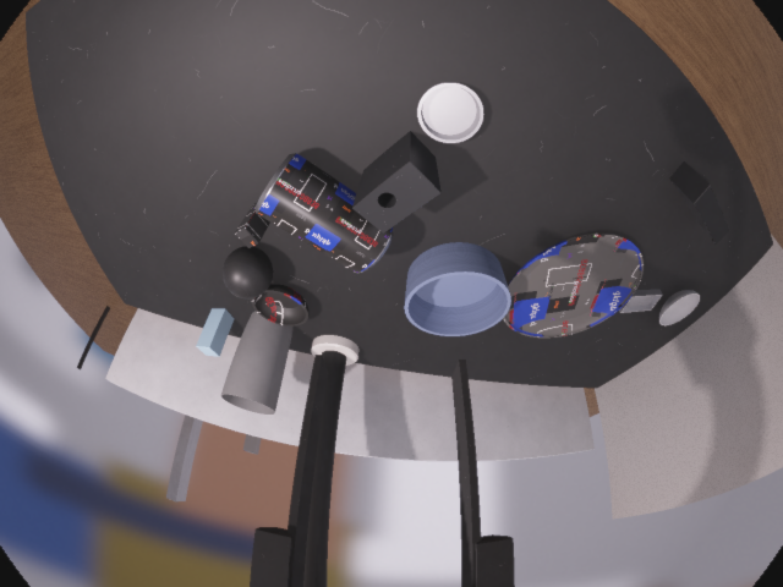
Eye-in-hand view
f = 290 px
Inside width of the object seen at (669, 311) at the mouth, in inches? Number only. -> 3.8
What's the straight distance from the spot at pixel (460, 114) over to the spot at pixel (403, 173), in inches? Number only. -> 3.3
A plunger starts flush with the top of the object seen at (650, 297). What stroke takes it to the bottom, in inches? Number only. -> 0.4
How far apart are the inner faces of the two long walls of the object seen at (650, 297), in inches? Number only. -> 1.6
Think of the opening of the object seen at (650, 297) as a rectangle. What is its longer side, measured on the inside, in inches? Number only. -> 3.0
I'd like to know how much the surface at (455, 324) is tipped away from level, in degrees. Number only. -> 88
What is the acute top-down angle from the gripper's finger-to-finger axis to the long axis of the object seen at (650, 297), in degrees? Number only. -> 8
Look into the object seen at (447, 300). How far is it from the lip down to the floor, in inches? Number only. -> 1.8
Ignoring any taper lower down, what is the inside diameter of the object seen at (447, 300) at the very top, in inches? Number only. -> 4.7
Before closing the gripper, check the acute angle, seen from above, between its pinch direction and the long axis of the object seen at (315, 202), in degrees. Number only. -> 40
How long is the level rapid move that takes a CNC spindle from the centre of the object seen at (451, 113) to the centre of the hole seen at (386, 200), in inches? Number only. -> 2.9
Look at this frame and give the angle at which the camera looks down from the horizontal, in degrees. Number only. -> 39
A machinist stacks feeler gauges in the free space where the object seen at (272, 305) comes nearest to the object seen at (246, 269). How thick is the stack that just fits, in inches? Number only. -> 0.5
